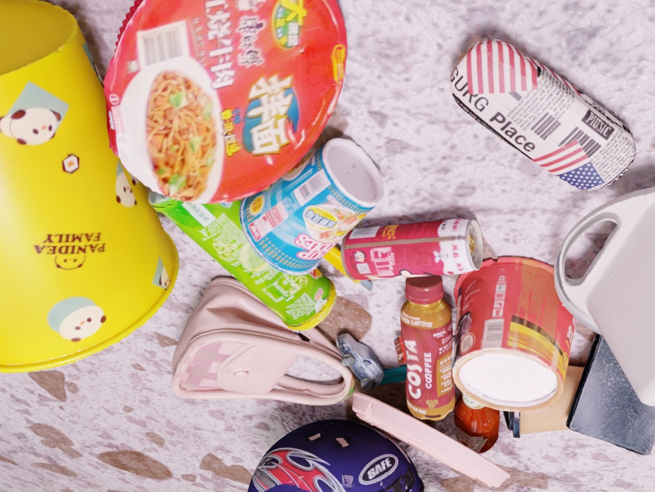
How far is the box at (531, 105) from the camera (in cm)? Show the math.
Edges: (460, 56), (622, 174)
Actual size across the view ≈ 15.8 cm
Size in pixels = √((622 − 460)² + (174 − 56)²) = 200 px
Focal length ≈ 630 px
Distance from the camera = focal length × actual size ÷ size in pixels = 630 × 15.8 ÷ 200 = 49.8 cm
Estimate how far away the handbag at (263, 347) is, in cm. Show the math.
Edges: (171, 380), (355, 379)
Actual size across the view ≈ 24.1 cm
Size in pixels = √((355 − 171)² + (380 − 379)²) = 184 px
Distance from the camera = focal length × actual size ÷ size in pixels = 630 × 24.1 ÷ 184 = 82.5 cm
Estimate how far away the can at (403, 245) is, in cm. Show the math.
Edges: (341, 253), (482, 244)
Actual size across the view ≈ 14.0 cm
Size in pixels = √((482 − 341)² + (253 − 244)²) = 141 px
Distance from the camera = focal length × actual size ÷ size in pixels = 630 × 14.0 ÷ 141 = 62.6 cm
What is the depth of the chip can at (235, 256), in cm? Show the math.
Edges: (153, 192), (310, 328)
Actual size across the view ≈ 21.2 cm
Size in pixels = √((310 − 153)² + (328 − 192)²) = 208 px
Distance from the camera = focal length × actual size ÷ size in pixels = 630 × 21.2 ÷ 208 = 64.2 cm
